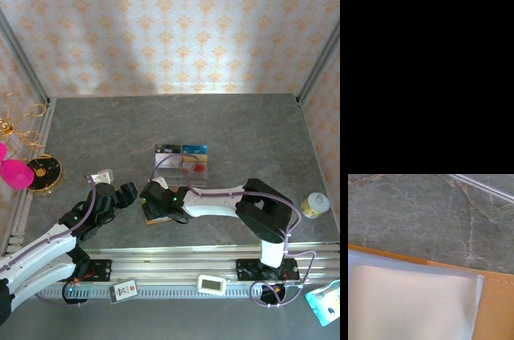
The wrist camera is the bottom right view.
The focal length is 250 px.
In this image, the depth of the card holder at [502, 313] is roughly 11.2 cm.
In camera coordinates, the spot at pixel [352, 304] has a depth of 8.9 cm.
In this image, the depth of the spot at pixel [350, 315] is roughly 8.9 cm.
From where the picture was taken, the spot at pixel [500, 305] is about 11.3 cm away.
Going straight from the spot at pixel [350, 315] to the spot at pixel [439, 207] covers 6.6 cm.
The spot at pixel [390, 252] and the card holder at [502, 313] sit about 5.7 cm from each other.
From the spot at pixel [352, 304] to the spot at pixel [482, 255] it is 6.4 cm.
